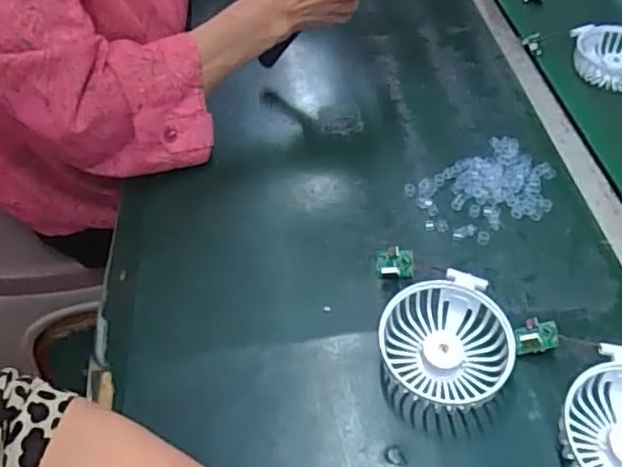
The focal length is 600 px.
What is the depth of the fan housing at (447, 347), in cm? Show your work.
Opposite edges: (378, 339), (515, 339)
Actual size: about 9.8 cm
Size in the image = 515 - 378 = 137 px
Depth = focal length * actual size / size in the image = 600 * 9.8 / 137 = 42.9 cm
